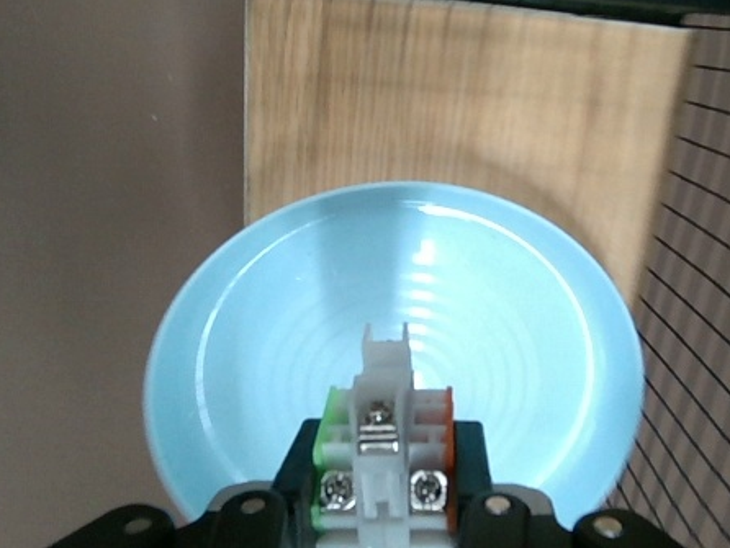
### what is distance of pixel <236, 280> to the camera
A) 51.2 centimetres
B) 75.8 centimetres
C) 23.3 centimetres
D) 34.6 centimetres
C

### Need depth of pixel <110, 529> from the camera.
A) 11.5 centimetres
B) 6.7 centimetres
A

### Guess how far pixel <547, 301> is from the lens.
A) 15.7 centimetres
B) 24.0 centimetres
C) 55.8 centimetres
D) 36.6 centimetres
B

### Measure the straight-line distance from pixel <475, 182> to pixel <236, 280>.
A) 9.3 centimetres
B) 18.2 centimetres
A

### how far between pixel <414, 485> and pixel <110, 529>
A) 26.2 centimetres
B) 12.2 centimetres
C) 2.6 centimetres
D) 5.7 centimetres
D

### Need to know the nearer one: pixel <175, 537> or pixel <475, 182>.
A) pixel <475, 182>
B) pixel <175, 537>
B

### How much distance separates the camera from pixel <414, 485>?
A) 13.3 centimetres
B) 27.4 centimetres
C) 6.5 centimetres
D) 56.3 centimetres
A

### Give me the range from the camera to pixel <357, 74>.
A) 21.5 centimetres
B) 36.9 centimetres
A

